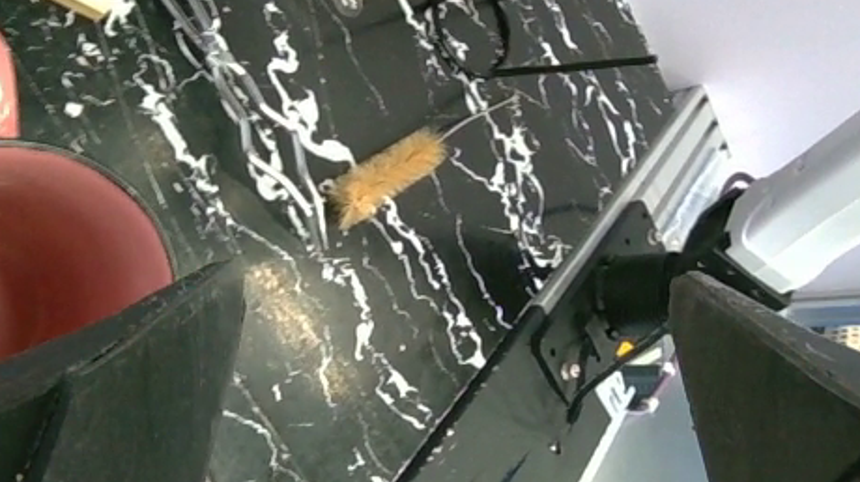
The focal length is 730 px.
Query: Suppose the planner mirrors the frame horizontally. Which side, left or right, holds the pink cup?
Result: Right.
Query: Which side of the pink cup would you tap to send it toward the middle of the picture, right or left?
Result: Left.
